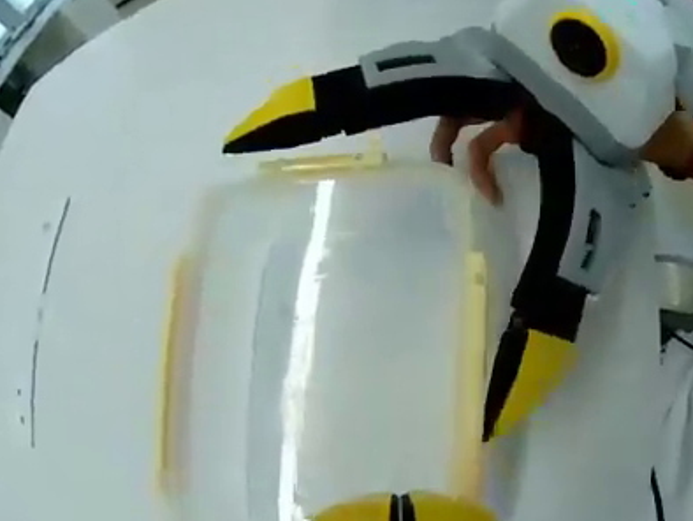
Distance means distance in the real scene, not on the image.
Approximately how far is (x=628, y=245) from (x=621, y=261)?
0.044 feet

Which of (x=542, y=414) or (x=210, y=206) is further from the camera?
(x=210, y=206)

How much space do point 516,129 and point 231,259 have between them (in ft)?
0.645

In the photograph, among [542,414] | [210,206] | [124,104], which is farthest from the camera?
[124,104]

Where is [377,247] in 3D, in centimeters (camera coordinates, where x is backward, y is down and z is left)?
(-22.7, -0.8, -1.9)

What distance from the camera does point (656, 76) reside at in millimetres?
79

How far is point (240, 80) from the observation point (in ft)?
1.059

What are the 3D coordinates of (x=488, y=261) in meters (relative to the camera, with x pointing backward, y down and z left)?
(-0.206, -0.001, -0.082)

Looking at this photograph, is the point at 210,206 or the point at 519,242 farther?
the point at 210,206

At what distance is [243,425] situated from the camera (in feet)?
0.692

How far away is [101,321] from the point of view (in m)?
0.275

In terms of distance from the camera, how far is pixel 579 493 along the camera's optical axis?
14.6cm

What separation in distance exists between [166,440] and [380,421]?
0.522 ft

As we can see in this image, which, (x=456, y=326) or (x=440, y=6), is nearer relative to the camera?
(x=456, y=326)

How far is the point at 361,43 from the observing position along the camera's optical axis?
0.980 feet

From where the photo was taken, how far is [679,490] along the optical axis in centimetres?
23.1

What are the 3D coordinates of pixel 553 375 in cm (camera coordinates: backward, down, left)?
(-11.4, 4.0, -7.4)

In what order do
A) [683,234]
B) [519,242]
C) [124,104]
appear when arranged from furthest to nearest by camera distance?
[124,104] > [683,234] > [519,242]

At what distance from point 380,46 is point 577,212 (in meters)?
0.249

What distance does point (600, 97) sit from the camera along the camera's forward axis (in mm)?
101

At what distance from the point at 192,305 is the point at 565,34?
0.263 metres

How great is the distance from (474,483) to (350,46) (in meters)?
0.350

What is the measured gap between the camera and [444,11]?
0.294 metres
